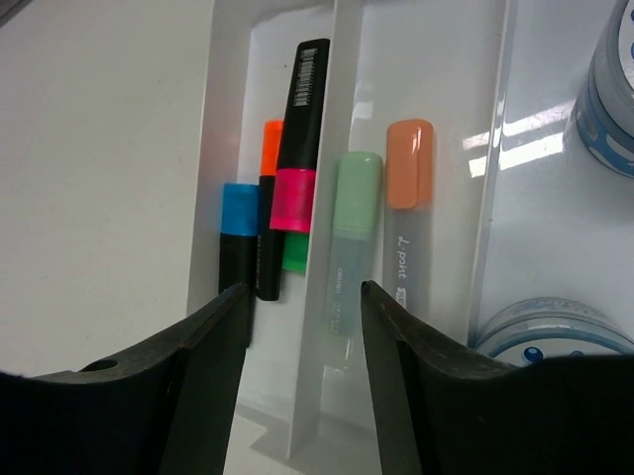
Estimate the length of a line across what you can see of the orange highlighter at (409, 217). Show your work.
Real span ≈ 2.3 cm
Endpoints: (385, 217), (431, 218)
Span in pixels = √((431 - 385)² + (218 - 217)²) = 46 px
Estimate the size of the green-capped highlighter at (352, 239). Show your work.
Real span ≈ 10.0 cm
Endpoints: (343, 335), (362, 151)
Span in pixels = √((362 - 343)² + (335 - 151)²) = 185 px
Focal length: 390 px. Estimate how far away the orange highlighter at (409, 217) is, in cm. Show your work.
Depth = focal length × real span / span in pixels = 390 × 2.3 / 46 = 19.5 cm
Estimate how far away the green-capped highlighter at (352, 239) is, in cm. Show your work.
Depth = focal length × real span / span in pixels = 390 × 10.0 / 185 = 21.1 cm
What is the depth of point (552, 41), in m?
0.174
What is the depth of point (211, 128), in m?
0.235
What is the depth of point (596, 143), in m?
0.152
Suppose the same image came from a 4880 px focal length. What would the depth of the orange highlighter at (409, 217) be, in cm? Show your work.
Depth = focal length × real span / span in pixels = 4880 × 2.3 / 46 = 244.0 cm
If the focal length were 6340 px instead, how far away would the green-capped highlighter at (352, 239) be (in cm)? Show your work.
Depth = focal length × real span / span in pixels = 6340 × 10.0 / 185 = 342.7 cm
